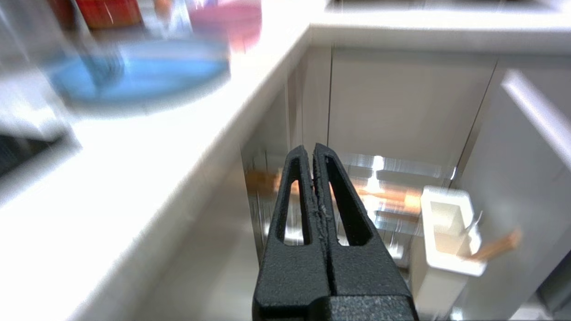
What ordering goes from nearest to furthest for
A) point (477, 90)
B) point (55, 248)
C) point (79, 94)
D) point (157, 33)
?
1. point (55, 248)
2. point (79, 94)
3. point (157, 33)
4. point (477, 90)

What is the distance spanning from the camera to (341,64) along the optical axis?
2.063ft

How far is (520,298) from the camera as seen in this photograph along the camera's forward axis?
40.5cm

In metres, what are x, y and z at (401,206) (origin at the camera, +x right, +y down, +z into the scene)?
(0.209, 0.083, 0.538)

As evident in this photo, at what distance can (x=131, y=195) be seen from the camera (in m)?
0.199

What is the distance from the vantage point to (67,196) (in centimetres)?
19.8

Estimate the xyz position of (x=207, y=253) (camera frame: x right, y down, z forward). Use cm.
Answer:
(-9.0, 10.8, 34.1)

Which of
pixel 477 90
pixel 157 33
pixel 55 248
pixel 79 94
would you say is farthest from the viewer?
pixel 477 90

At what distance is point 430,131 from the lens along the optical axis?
26.25 inches

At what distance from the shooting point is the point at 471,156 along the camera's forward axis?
62.7 cm

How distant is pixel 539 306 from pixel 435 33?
0.974 metres

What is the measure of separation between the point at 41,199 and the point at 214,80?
19.9 centimetres

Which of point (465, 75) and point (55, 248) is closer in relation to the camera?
point (55, 248)

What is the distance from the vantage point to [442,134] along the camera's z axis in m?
0.666

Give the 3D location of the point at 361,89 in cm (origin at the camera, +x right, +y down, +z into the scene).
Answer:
(16.3, -15.4, 65.0)

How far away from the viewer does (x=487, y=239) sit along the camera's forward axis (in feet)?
1.630

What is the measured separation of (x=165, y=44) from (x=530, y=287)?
58.7 cm

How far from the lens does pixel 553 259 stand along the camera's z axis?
1.158 ft

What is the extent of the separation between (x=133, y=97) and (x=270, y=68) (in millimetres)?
157

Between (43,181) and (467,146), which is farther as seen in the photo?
(467,146)

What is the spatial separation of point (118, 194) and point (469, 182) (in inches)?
25.66

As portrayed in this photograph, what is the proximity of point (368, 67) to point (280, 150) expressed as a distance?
271 mm

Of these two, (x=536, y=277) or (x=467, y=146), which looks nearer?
(x=536, y=277)
